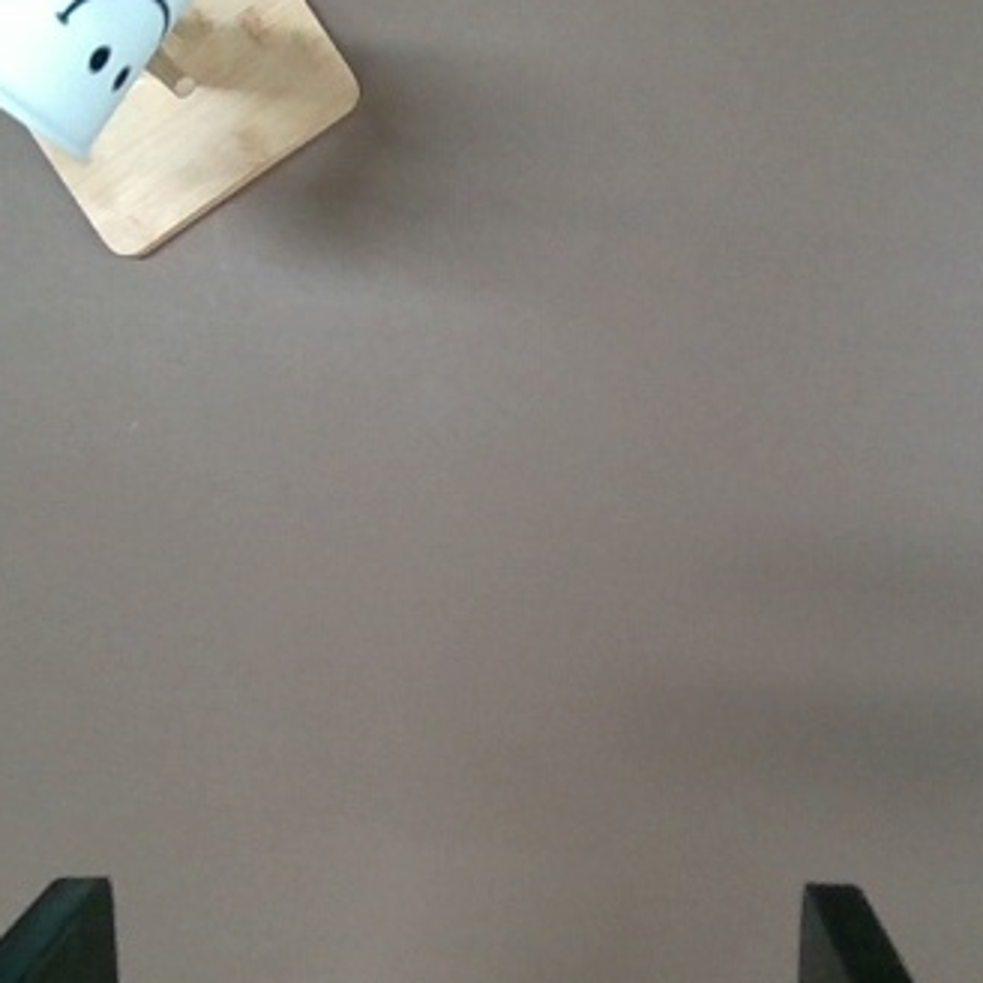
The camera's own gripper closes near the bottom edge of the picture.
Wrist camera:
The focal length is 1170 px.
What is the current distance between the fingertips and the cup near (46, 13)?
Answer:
approx. 30.9 centimetres
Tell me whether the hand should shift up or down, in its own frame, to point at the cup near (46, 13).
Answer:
up
